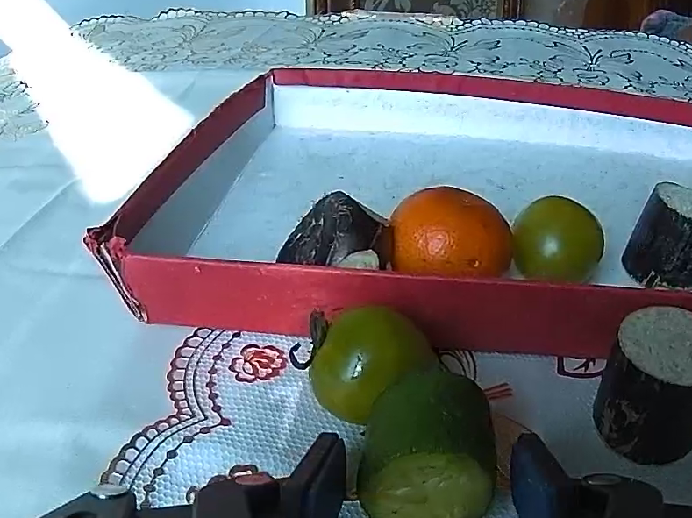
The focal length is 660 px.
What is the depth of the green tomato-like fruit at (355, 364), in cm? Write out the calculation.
True size ≈ 3.3 cm
Endpoints: (315, 397), (410, 320)
Size in pixels = √((410 - 315)² + (397 - 320)²) = 122 px
Distance = focal length · true size / size in pixels = 660 · 3.3 / 122 = 17.9 cm
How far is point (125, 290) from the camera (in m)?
0.197
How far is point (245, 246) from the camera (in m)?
0.255
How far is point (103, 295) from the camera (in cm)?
22.4
